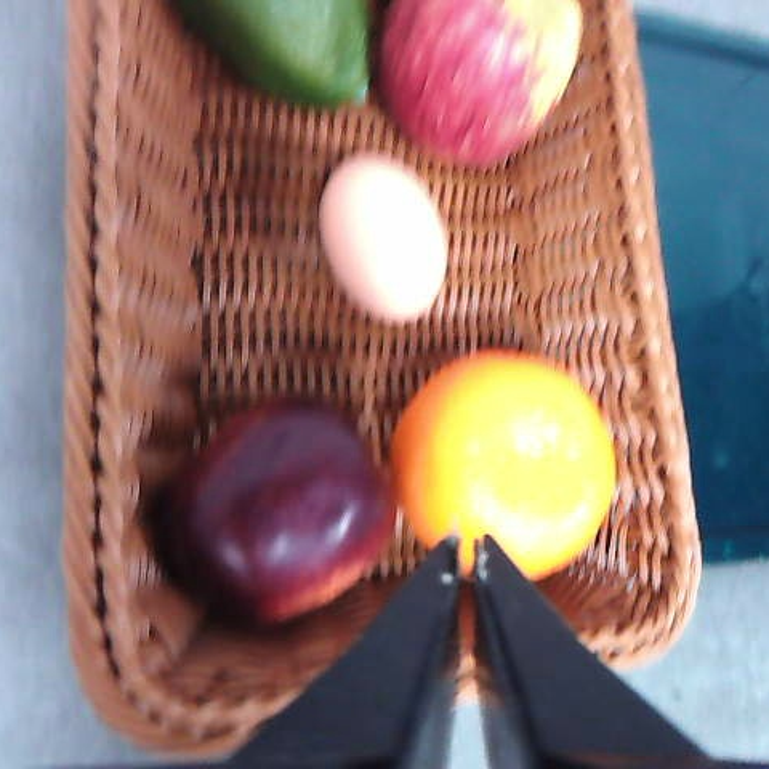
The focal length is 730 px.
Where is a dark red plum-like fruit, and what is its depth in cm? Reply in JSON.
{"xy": [276, 510], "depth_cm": 20.0}
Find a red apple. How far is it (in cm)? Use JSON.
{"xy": [478, 69], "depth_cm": 24.8}
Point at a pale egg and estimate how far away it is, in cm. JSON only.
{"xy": [383, 237], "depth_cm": 24.9}
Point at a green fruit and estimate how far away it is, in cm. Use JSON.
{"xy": [285, 42], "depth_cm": 24.5}
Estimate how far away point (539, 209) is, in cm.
30.9
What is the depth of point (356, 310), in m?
0.283
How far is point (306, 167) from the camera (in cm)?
28.5
